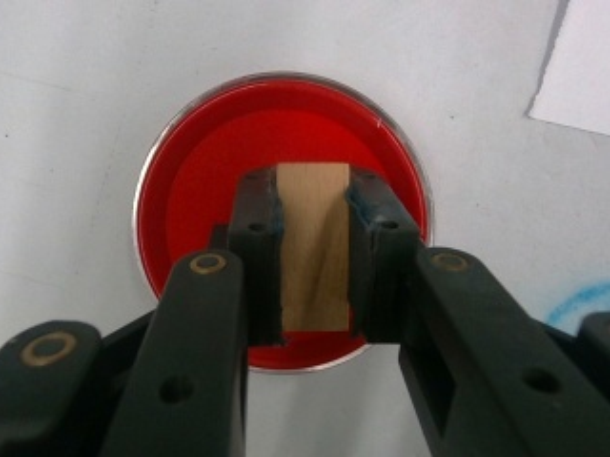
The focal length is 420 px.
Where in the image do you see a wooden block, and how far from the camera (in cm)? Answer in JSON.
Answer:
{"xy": [315, 244], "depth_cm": 9.4}

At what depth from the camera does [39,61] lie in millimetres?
119

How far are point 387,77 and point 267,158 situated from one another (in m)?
0.042

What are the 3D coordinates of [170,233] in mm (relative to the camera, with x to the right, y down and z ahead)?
(-36, 1, 109)

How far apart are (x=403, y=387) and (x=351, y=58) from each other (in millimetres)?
99

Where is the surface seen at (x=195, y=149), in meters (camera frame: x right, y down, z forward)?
(-0.029, -0.021, 0.108)

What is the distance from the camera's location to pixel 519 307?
0.062 m

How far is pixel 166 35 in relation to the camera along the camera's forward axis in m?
0.117

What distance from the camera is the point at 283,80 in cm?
10.5

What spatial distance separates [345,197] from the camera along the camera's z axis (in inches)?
3.60

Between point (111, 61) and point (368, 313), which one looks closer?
point (368, 313)

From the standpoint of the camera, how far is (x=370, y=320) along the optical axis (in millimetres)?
81

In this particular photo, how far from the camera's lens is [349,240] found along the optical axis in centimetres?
9.2

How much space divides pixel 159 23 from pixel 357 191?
0.079 m

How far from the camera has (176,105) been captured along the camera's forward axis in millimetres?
119

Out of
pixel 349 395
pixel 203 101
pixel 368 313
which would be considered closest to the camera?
pixel 368 313

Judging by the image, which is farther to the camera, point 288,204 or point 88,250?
point 88,250
